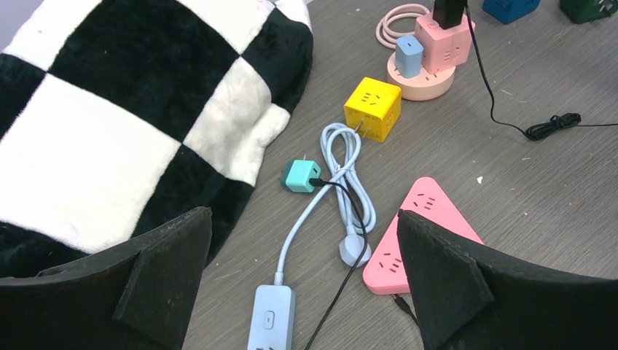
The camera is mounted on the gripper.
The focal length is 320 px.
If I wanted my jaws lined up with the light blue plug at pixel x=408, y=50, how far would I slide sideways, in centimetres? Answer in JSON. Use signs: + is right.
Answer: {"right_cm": 14.1}
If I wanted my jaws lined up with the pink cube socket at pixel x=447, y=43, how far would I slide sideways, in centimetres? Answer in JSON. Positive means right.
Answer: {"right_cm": 18.9}
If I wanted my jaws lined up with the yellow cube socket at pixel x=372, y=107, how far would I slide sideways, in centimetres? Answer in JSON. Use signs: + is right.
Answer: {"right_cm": 8.7}
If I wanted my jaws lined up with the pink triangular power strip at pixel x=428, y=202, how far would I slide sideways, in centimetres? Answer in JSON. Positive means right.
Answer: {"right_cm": 14.1}
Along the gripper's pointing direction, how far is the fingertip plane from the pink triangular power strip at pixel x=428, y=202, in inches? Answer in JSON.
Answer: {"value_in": 5.1}
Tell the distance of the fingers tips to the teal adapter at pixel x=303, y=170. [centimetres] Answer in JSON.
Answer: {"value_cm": 27.8}
